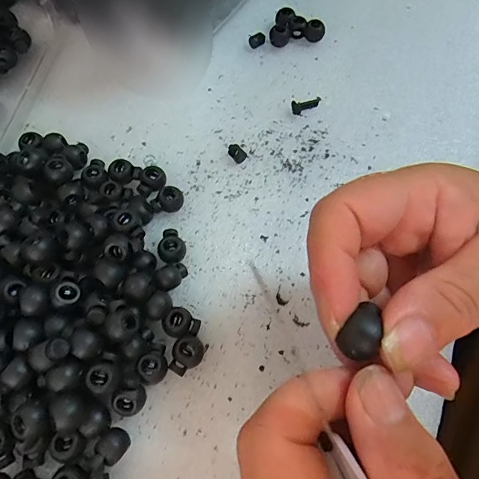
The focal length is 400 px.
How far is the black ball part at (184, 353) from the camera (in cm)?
20.3
